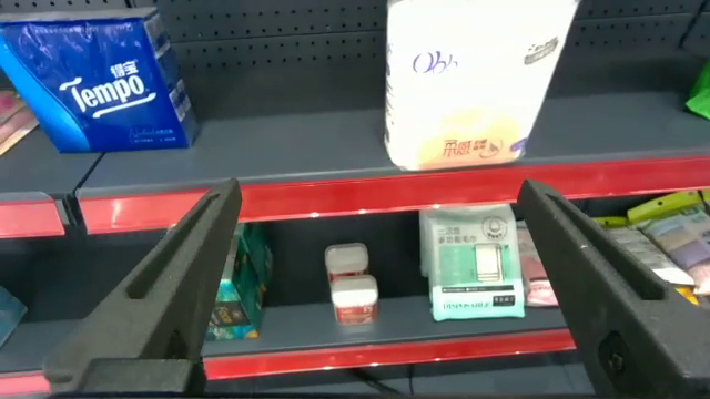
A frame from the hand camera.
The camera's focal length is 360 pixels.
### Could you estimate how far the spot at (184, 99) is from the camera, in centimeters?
Its depth is about 42.9 cm.

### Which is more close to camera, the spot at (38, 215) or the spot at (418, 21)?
Going with the spot at (418, 21).

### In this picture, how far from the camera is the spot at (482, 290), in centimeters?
66.8 cm or so.

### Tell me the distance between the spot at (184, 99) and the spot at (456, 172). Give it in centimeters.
32.4 cm

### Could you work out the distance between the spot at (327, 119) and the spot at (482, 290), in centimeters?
approx 43.0 cm

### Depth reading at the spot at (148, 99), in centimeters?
Approximately 39.0 cm.

